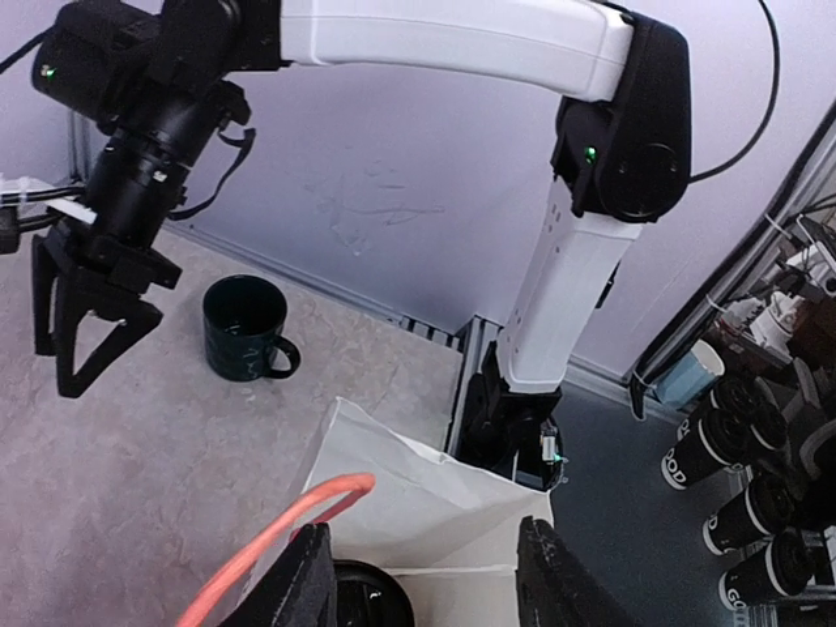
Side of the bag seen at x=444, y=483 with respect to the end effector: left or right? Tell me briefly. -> right
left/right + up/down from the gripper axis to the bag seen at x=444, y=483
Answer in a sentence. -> Move the gripper 1.1 cm to the right and 7.9 cm down.
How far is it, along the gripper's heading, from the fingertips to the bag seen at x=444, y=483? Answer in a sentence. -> That'd be 9.1 cm.
